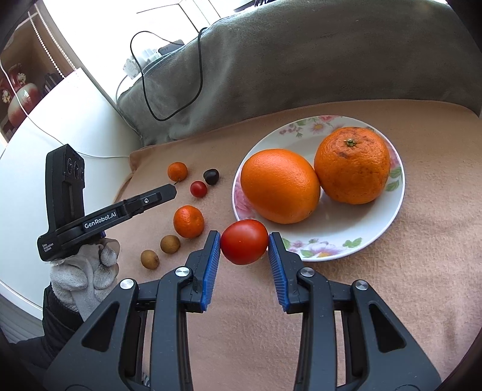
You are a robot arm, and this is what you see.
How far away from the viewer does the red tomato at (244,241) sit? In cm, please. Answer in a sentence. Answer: Along the camera's viewing axis, the red tomato at (244,241) is 11.1 cm out.
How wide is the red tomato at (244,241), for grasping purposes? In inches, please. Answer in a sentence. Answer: The estimated width of the red tomato at (244,241) is 1.3 in.
